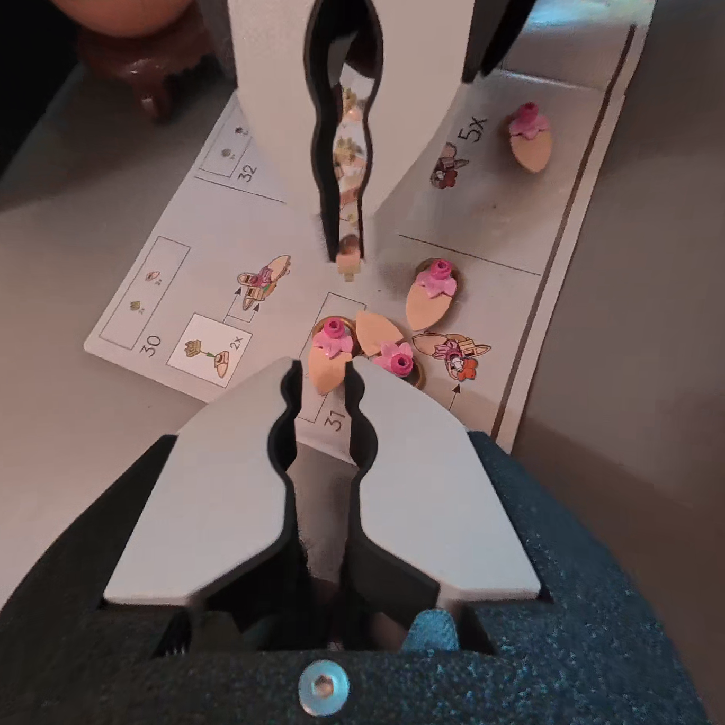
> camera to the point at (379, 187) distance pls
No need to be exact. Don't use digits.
thirteen centimetres
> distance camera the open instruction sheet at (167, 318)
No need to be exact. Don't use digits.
eighteen centimetres
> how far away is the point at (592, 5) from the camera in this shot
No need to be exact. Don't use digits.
twenty-three centimetres
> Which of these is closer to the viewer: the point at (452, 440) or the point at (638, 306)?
the point at (452, 440)
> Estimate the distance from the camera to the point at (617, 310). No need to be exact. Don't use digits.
eighteen centimetres
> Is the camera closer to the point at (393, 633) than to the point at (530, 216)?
yes
